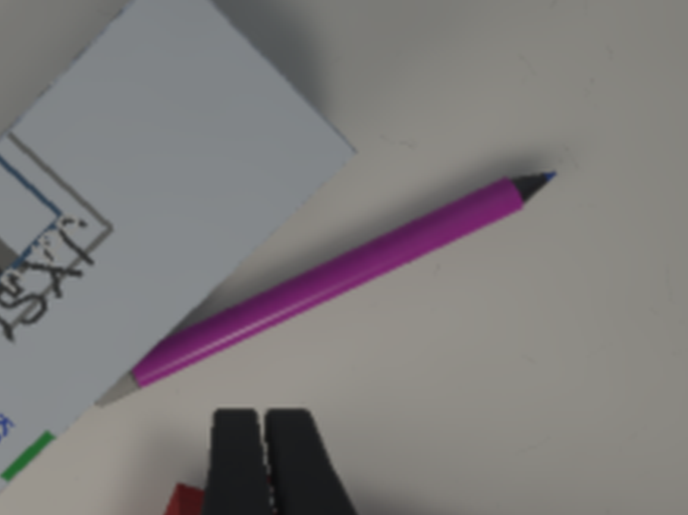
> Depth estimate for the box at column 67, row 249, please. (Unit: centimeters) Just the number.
20.7
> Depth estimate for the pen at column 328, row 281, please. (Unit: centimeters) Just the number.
25.0
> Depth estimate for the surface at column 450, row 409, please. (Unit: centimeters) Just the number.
28.4
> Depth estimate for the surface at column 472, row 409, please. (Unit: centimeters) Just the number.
28.6
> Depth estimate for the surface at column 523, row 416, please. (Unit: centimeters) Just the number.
29.0
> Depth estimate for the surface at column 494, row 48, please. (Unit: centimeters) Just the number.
24.9
